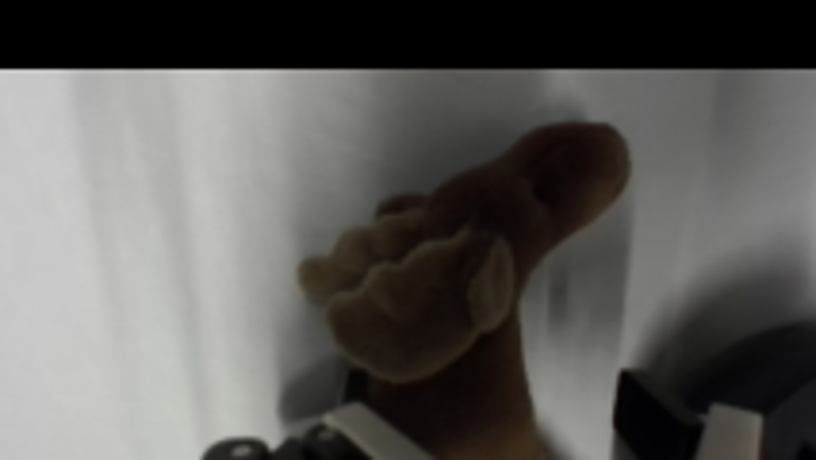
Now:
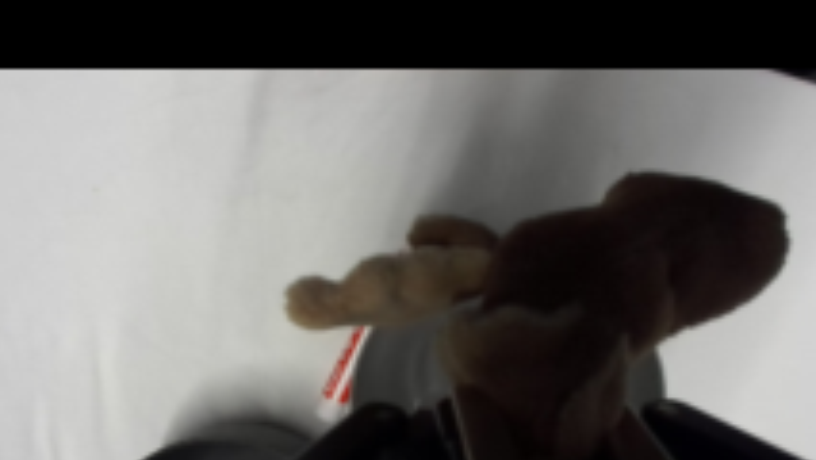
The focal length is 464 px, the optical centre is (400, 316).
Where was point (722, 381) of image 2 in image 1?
out of view
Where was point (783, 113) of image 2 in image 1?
out of view
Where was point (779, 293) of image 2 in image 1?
out of view
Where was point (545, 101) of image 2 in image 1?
out of view
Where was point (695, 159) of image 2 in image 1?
out of view
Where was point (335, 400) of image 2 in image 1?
out of view
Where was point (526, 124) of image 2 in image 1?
out of view
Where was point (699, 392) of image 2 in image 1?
out of view
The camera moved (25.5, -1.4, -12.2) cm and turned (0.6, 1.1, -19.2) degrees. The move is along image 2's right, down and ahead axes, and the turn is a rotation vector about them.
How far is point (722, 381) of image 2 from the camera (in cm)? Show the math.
In image 1: out of view, so can't triangulate
Estimated depth ~ 31.3 cm
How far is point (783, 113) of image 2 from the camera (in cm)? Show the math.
In image 1: out of view, so can't triangulate
Estimated depth ~ 27.3 cm
